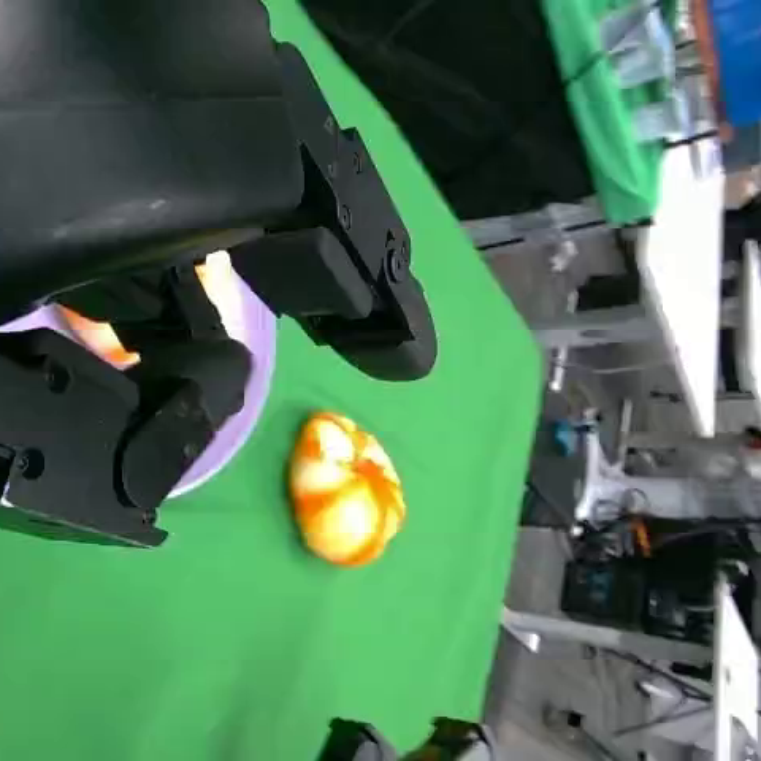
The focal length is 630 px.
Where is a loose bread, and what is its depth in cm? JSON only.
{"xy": [343, 487], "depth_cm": 41.0}
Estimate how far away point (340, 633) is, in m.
0.455
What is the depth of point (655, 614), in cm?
250.3
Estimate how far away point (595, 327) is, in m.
1.332
